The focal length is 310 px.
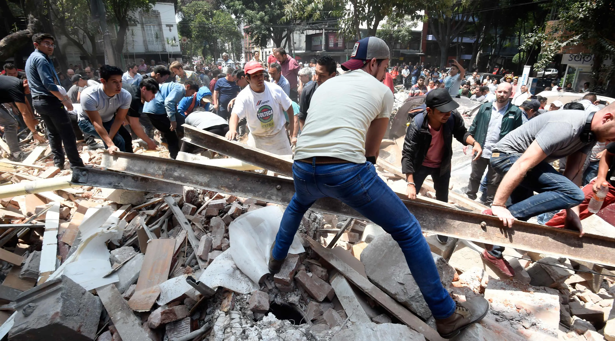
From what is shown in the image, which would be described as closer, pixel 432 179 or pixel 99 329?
pixel 99 329

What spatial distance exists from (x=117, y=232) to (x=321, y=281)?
213cm

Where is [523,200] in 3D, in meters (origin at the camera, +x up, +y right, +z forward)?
(-0.26, 1.88, 2.68)

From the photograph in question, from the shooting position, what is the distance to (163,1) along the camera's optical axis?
37062 millimetres

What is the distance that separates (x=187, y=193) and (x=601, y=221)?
461 cm

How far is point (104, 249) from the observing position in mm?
2842

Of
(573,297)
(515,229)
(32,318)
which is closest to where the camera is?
(32,318)

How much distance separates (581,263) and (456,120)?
1.86m

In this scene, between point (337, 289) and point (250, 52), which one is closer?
point (337, 289)

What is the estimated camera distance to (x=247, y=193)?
2.61 meters

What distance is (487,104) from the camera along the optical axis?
4605 mm

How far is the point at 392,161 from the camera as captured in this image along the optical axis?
640 centimetres

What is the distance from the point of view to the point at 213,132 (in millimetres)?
4441

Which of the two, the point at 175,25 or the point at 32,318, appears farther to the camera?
the point at 175,25

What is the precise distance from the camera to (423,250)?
1.80 m

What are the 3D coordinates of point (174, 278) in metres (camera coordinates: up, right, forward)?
(-0.83, -1.02, 2.35)

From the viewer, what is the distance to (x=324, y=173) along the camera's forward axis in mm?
1737

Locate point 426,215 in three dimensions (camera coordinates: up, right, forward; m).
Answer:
(-0.36, 0.97, 2.48)

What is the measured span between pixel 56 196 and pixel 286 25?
34451mm

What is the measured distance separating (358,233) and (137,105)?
4.71 metres

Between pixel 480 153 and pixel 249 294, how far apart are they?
8.85 feet

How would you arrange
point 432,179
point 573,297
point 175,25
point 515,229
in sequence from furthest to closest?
1. point 175,25
2. point 432,179
3. point 573,297
4. point 515,229

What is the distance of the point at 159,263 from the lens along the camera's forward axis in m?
2.58
